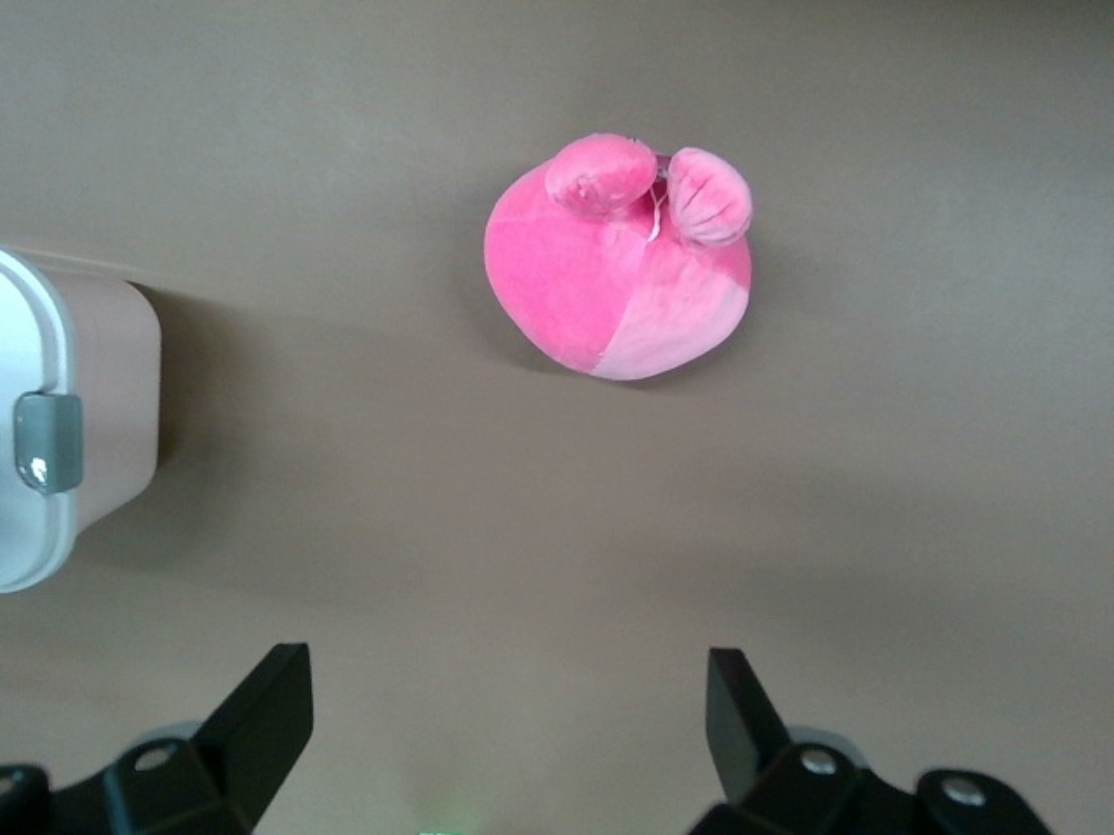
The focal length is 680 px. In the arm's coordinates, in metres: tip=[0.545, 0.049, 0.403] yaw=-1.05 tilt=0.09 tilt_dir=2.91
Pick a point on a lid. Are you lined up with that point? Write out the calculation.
Lid: pixel (40, 404)
Where the gripper would land: (573, 403)
Gap right in the picture ≈ -0.332 m
Gap up in the picture ≈ 0.024 m
Picture right, in the arm's axes = (cos(yaw), sin(yaw)) = (cos(-1.05), sin(-1.05)) = (0.498, -0.867)
Picture up, in the arm's axes = (-sin(yaw), cos(yaw)) = (0.867, 0.498)
Move = gap right * picture right + gap up * picture up = -0.332 * (0.498, -0.867) + 0.024 * (0.867, 0.498) = (-0.145, 0.300) m
Target = tip + move = (0.545, 0.049) + (-0.145, 0.300) = (0.400, 0.349) m
Distance to move = sqrt((-0.145)^2 + 0.300^2) = 0.333 m
Lined up (within 0.02 m)? 0.333 >= 0.02, so no
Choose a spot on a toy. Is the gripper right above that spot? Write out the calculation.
Toy: pixel (617, 256)
Where the gripper would land: (573, 403)
Gap right in the picture ≈ 0.031 m
Gap up in the picture ≈ 0.111 m
Picture right, in the arm's axes = (cos(yaw), sin(yaw)) = (cos(-1.05), sin(-1.05)) = (0.498, -0.867)
Picture up, in the arm's axes = (-sin(yaw), cos(yaw)) = (0.867, 0.498)
Move = gap right * picture right + gap up * picture up = 0.031 * (0.498, -0.867) + 0.111 * (0.867, 0.498) = (0.112, 0.028) m
Target = tip + move = (0.545, 0.049) + (0.112, 0.028) = (0.657, 0.077) m
Distance to move = sqrt(0.112^2 + 0.028^2) = 0.115 m
Lined up (within 0.02 m)? 0.115 >= 0.02, so no
